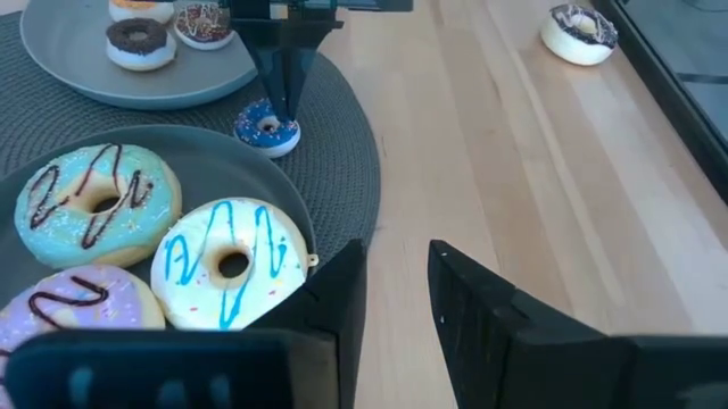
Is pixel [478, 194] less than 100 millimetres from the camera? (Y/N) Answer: N
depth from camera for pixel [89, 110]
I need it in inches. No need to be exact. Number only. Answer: 11
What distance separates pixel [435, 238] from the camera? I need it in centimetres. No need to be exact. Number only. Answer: 26
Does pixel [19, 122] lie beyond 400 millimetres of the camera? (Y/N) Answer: N
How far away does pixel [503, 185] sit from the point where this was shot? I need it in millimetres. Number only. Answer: 300
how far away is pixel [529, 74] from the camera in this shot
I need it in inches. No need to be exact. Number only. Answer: 15
